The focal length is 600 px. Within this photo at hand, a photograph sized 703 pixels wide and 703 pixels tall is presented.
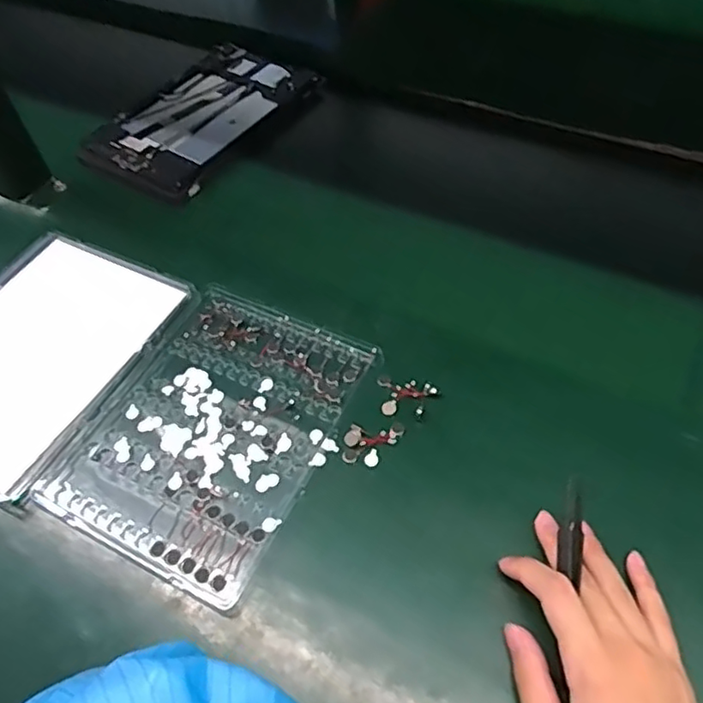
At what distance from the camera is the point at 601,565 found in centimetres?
35.9

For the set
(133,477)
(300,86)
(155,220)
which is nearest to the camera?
(133,477)

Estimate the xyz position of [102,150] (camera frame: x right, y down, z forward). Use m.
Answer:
(-0.263, -0.213, 0.642)

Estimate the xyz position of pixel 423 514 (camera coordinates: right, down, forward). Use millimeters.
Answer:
(48, 109, 405)

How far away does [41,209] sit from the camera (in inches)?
23.37

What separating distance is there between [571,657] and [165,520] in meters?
0.261

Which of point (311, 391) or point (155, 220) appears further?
point (155, 220)

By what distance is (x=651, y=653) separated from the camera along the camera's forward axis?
0.313 metres

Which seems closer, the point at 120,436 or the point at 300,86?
the point at 120,436

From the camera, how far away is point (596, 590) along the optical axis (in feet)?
1.117

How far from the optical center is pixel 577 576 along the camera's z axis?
340 mm

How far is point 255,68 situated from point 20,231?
1.098 ft

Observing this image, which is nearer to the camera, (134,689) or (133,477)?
(134,689)

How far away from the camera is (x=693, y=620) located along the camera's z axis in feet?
1.141

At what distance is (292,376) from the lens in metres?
0.473

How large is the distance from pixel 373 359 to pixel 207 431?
135 mm

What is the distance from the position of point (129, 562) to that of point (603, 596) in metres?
0.290

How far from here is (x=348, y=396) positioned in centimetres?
45.7

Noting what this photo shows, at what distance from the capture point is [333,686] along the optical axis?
0.353 m

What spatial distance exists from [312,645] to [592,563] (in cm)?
17.3

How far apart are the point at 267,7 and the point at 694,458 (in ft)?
4.803

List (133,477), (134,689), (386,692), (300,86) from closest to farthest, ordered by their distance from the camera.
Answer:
(134,689) < (386,692) < (133,477) < (300,86)

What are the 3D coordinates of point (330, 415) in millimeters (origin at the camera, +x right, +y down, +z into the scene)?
(-15, 47, 450)
